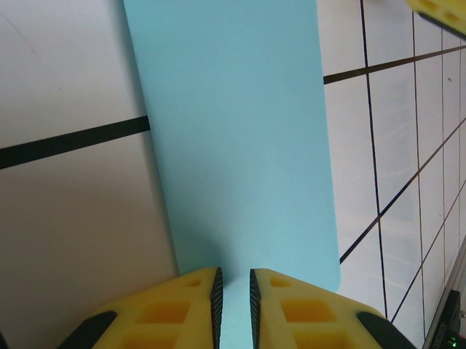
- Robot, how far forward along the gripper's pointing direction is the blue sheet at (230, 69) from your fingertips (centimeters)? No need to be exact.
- 4 cm
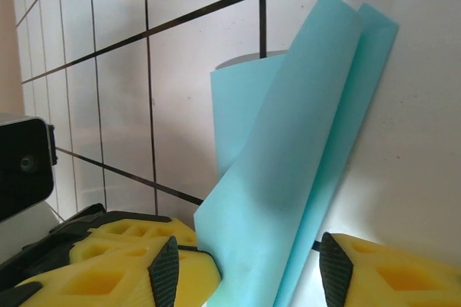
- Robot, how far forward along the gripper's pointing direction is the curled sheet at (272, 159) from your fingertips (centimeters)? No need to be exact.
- 2 cm
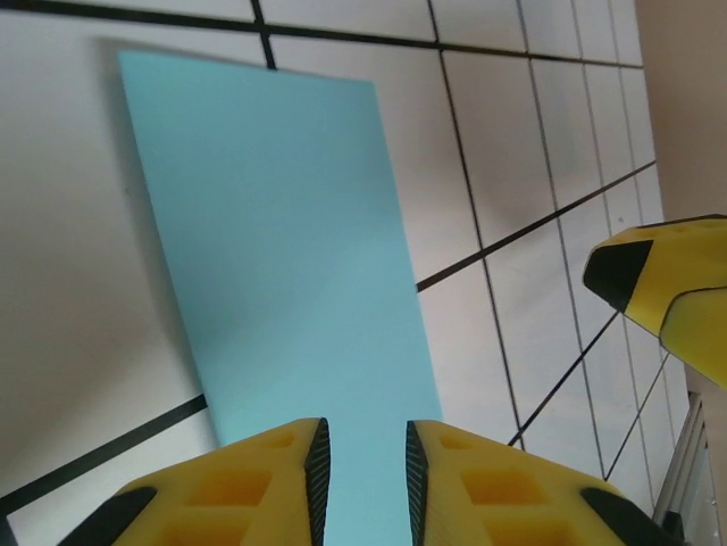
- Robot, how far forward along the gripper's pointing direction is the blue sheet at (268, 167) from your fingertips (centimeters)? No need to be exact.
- 7 cm
